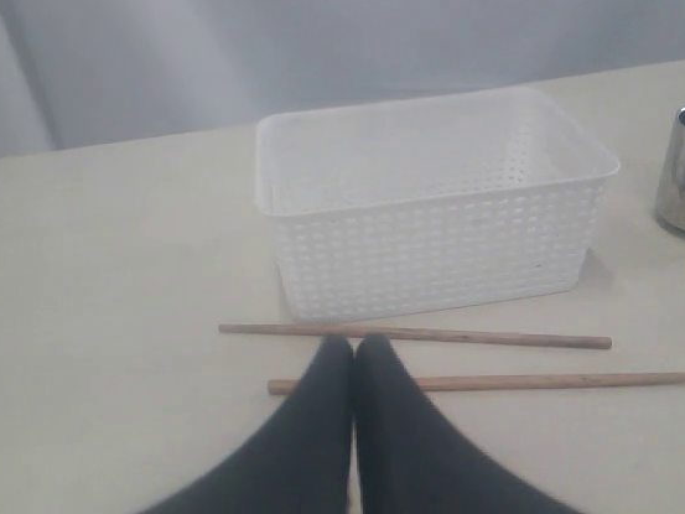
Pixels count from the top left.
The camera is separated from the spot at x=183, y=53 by 641 millimeters.
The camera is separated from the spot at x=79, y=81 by 637 millimeters.
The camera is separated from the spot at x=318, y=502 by 62 millimeters.
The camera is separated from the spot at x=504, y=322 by 382 millimeters.
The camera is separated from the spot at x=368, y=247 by 348 millimeters.
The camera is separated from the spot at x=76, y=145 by 680 millimeters.
